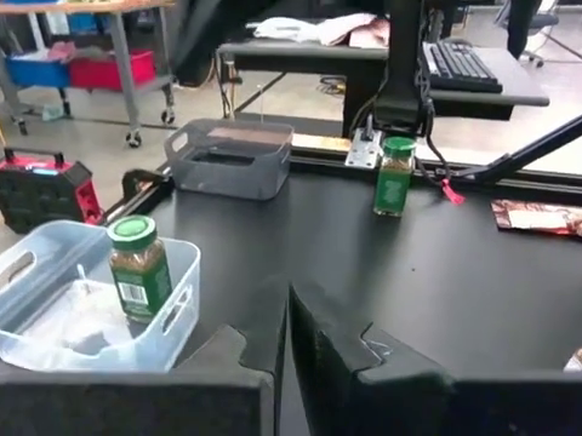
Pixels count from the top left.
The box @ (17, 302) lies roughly 15.6 in from the fingertips.
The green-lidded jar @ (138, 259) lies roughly 11.2 in from the fingertips.
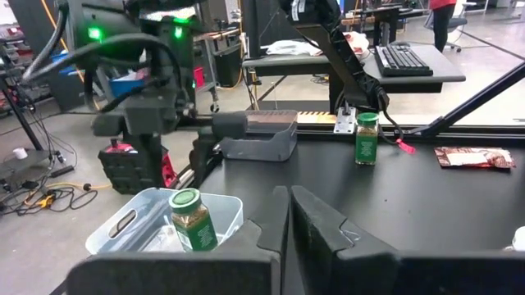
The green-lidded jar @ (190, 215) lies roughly 11.6 in from the fingertips.
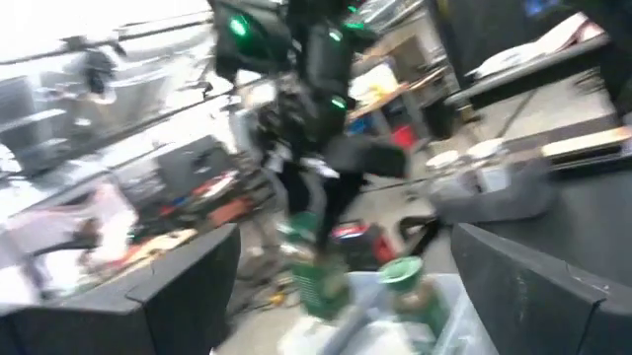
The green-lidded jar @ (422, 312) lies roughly 10.3 in from the fingertips.
